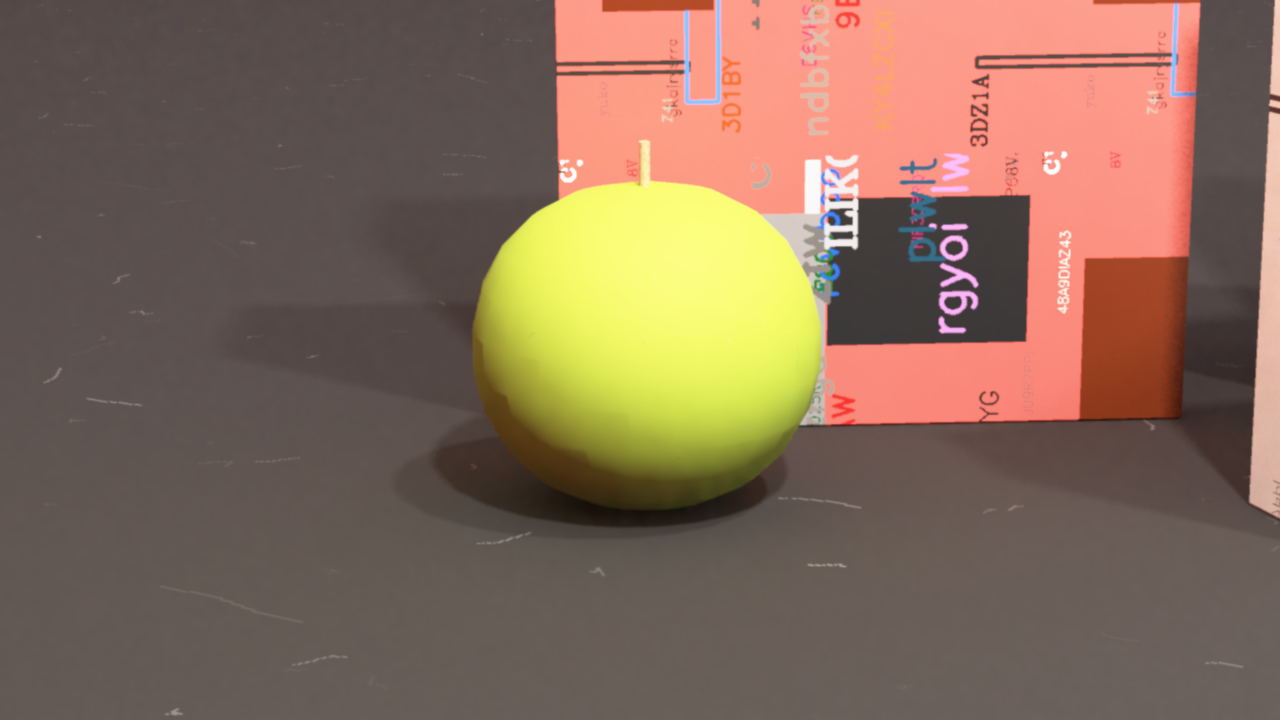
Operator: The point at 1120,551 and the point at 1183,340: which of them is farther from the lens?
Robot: The point at 1183,340.
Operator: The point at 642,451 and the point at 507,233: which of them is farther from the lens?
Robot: The point at 507,233.
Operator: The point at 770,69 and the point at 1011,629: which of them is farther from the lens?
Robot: The point at 770,69.
